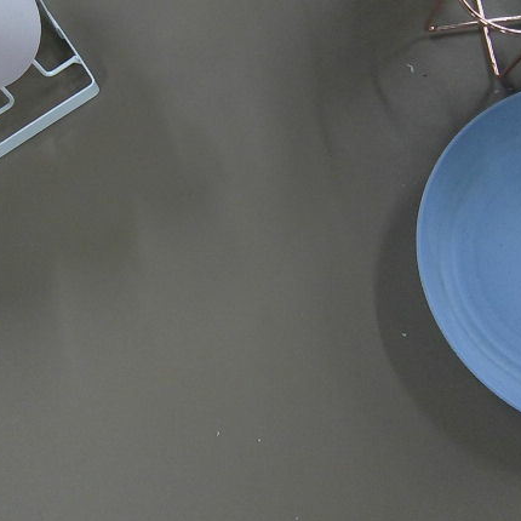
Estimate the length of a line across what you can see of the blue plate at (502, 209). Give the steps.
Actual size: about 18.6 cm
Opposite edges: (500, 103), (500, 395)
Size in the image = 395 - 103 = 292 px
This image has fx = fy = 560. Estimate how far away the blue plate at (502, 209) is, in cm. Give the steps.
Depth = focal length * actual size / size in the image = 560 * 18.6 / 292 = 35.7 cm
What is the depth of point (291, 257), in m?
0.38
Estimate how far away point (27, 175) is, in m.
0.41
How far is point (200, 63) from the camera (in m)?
0.42
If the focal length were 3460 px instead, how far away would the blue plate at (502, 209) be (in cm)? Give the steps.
Depth = focal length * actual size / size in the image = 3460 * 18.6 / 292 = 220.4 cm
